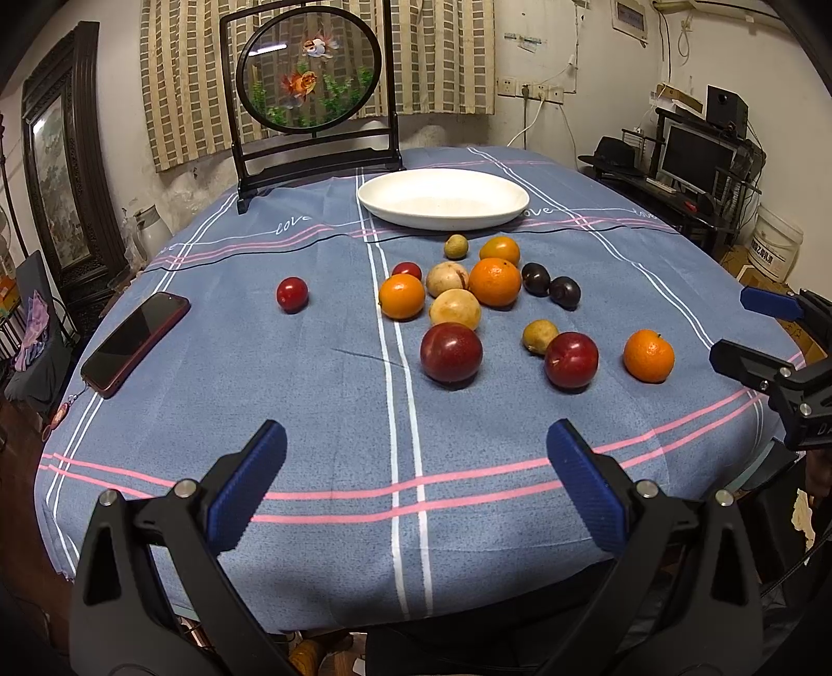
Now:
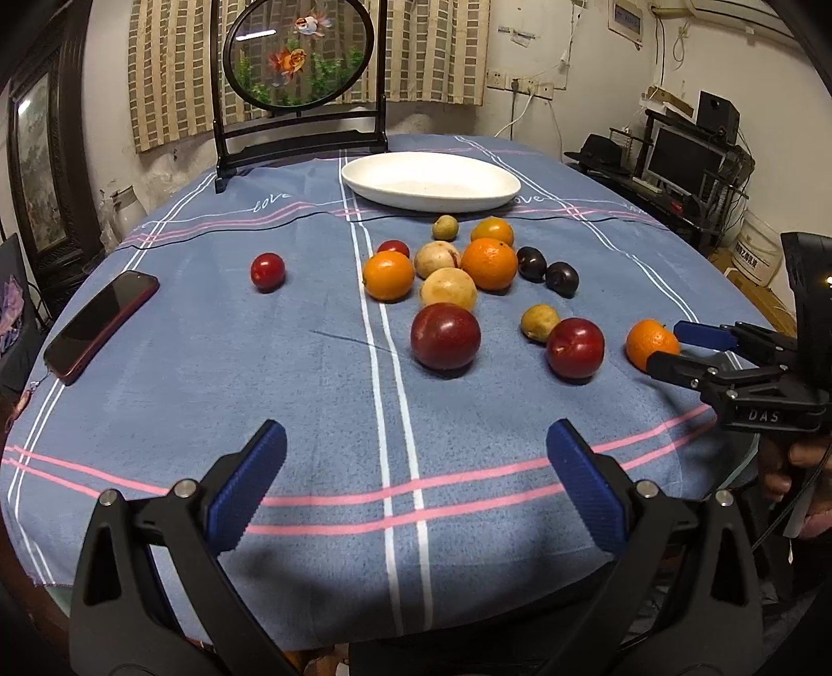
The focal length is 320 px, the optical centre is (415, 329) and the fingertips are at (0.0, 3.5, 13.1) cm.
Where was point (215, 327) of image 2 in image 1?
[244, 346]
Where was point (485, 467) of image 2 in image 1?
[479, 467]
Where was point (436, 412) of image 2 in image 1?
[440, 420]
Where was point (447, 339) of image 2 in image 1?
[451, 356]
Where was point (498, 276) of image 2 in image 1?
[502, 294]
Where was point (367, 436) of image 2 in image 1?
[381, 440]
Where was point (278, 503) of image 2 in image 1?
[304, 497]
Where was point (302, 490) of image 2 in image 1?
[325, 486]
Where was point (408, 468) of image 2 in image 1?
[414, 468]
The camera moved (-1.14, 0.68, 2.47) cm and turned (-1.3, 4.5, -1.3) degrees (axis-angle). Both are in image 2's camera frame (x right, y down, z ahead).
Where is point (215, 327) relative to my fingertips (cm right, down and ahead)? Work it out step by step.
Match in image 1: (244, 346)
Lens distortion: too large to triangulate
Estimated depth ≈ 21.5 cm
Right of the camera ≈ -15.7 cm
Down from the camera ≈ -0.2 cm
From the fingertips = (right, down, depth) - fingertips = (-15.7, -0.2, 21.5) - (0.0, 3.5, 13.1) = (-15.7, -3.7, 8.4) cm
Between the fingers? no
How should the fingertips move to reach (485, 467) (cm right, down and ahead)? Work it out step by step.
Match in image 1: (479, 467)
Lens distortion: small
Without the rotation = (479, 467) rotated by (1.3, -4.5, 1.3) degrees = (450, 458)
Shift in x = 450 - 485 = -35 px
Pixels from centre = 450 - 415 = 35 px
Depth = (focal length × move right - pixels from centre × move ahead) / shift = (320 × (-1.14) - 35 × 2.47) / (-35) = (-364.8 - 86.45) / (-35) = -451.25 / (-35) = 12.9 cm
Right of the camera ≈ 3.1 cm
Down from the camera ≈ 6.0 cm
From the fingertips = (right, down, depth) - fingertips = (3.1, 6.0, 12.9) - (0.0, 3.5, 13.1) = (3.1, 2.5, -0.2) cm
Between the fingers? no
